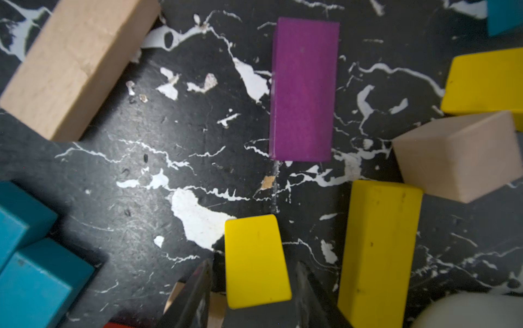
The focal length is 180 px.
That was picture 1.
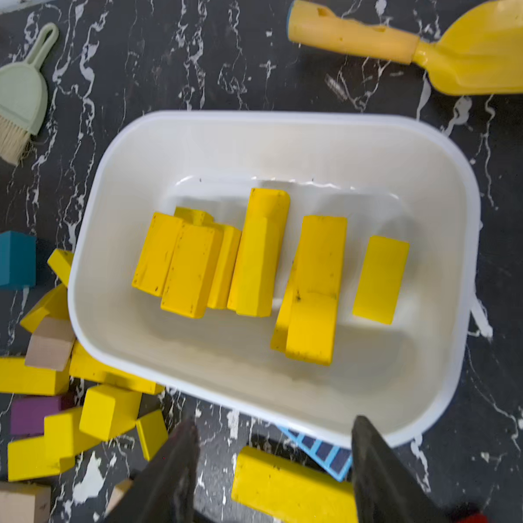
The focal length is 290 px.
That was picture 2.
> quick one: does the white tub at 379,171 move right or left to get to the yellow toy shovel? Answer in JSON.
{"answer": "right"}
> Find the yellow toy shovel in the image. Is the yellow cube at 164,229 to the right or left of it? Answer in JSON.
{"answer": "left"}
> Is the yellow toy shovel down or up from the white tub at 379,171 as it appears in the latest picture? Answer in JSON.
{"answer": "up"}
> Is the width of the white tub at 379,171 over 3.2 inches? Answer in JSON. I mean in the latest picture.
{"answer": true}
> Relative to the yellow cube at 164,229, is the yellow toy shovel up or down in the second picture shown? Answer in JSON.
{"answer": "up"}
